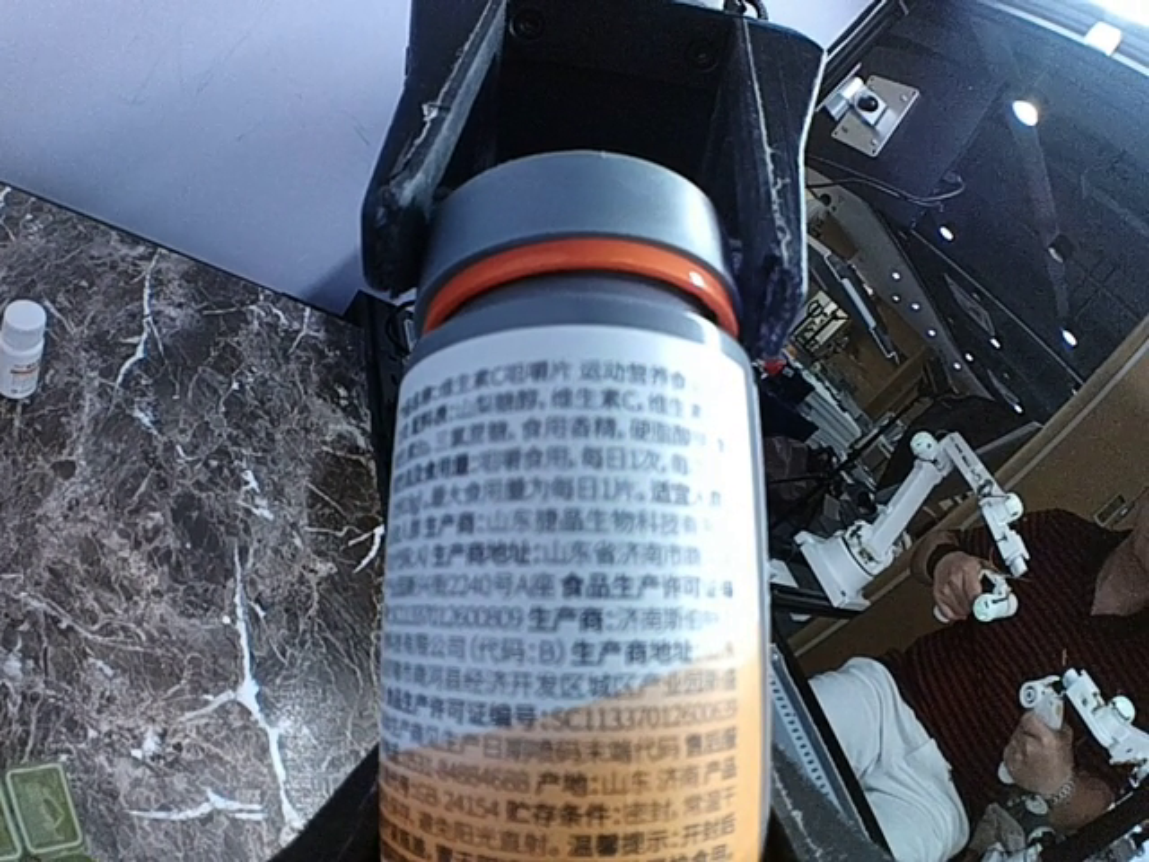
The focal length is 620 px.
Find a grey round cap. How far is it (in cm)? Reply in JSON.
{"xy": [580, 193], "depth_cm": 7.4}
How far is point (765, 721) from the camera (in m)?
0.066
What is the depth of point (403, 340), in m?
0.664
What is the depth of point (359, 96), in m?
0.524
